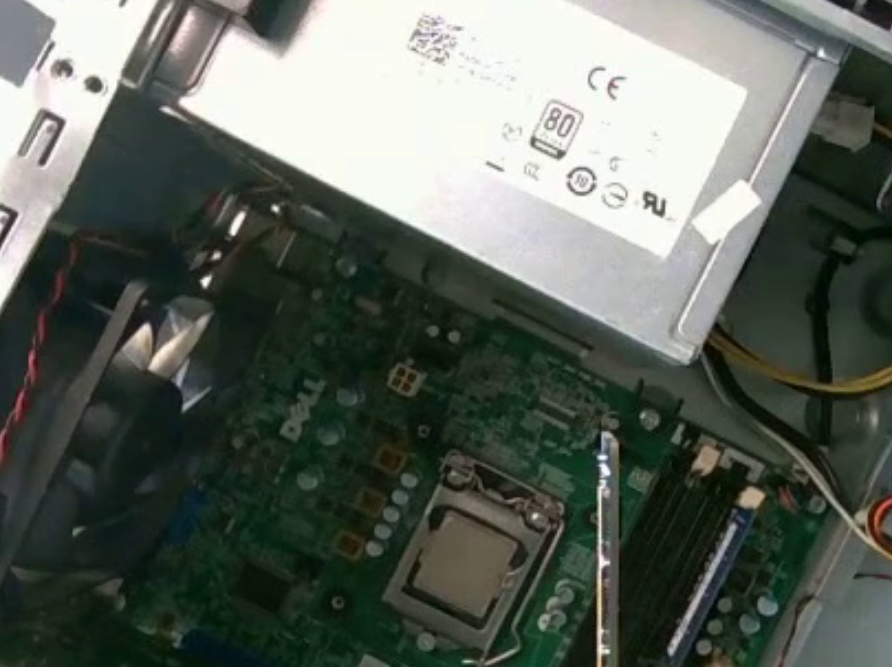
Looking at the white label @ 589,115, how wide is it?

4.3 cm.

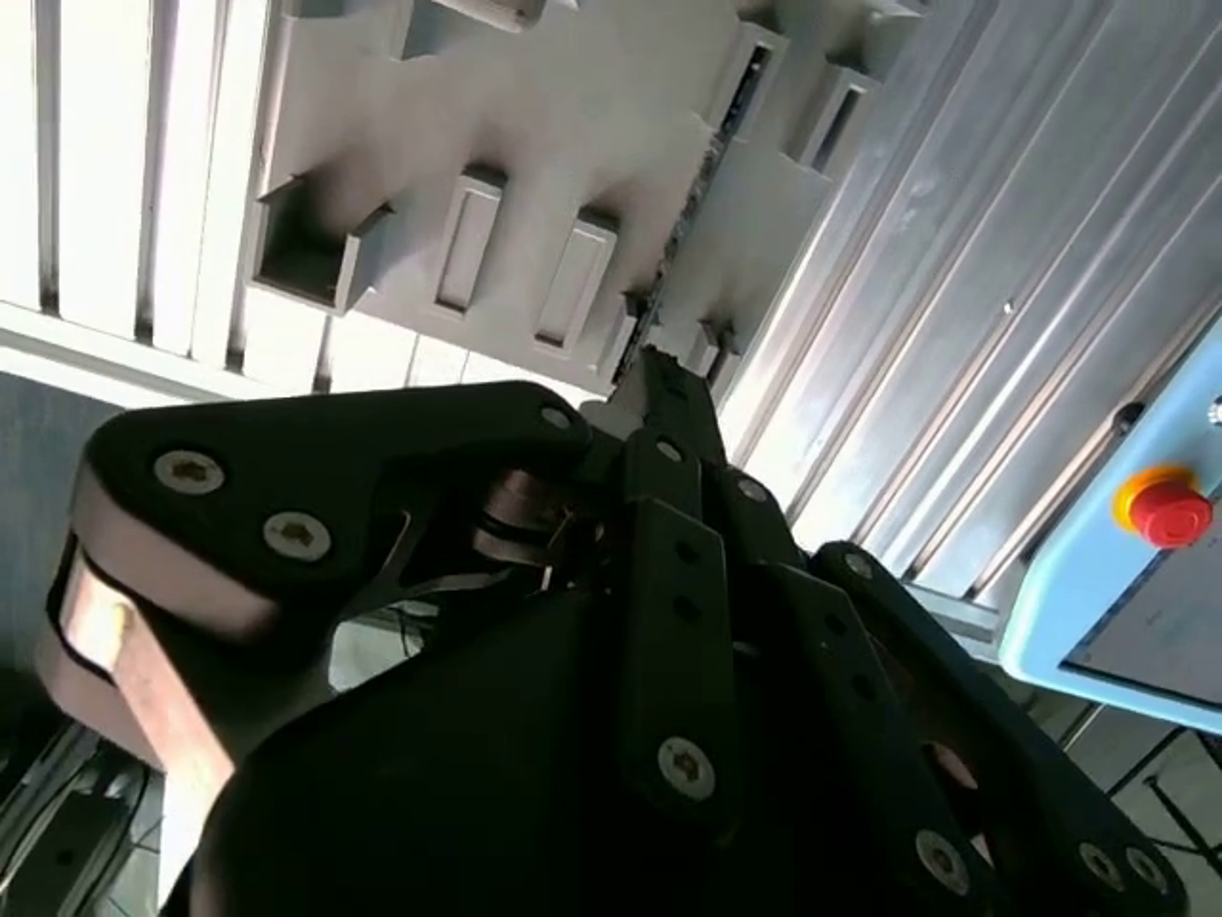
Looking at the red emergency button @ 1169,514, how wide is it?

3.0 cm.

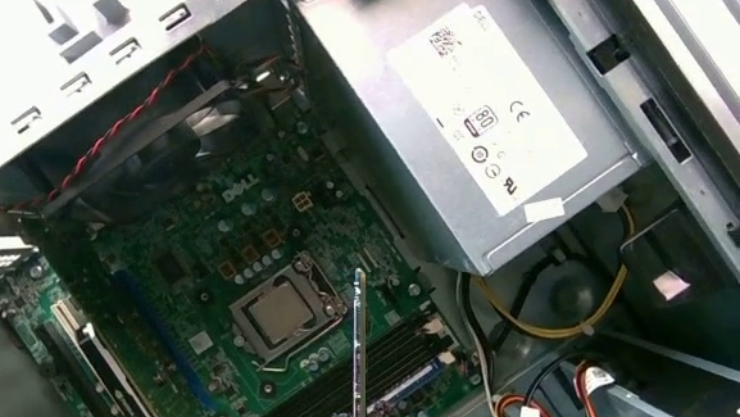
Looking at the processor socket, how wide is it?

6.6 cm.

